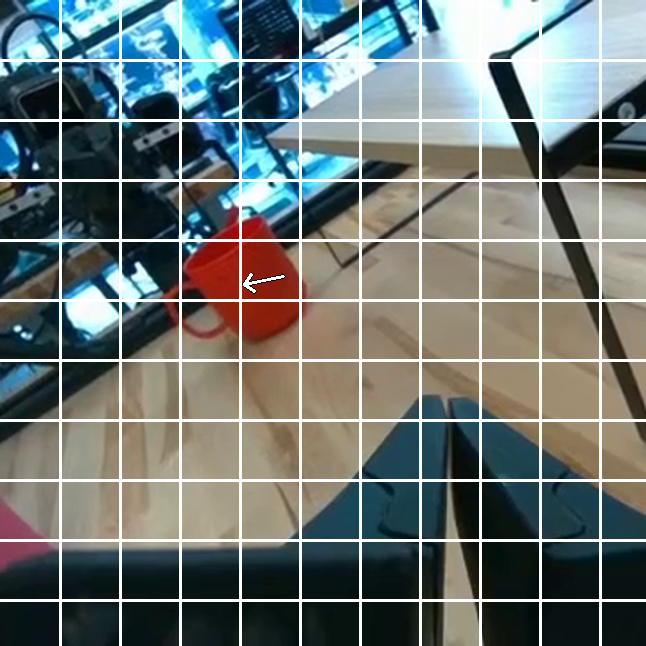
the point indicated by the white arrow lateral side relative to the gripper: left
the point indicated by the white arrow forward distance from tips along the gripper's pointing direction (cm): 39.2
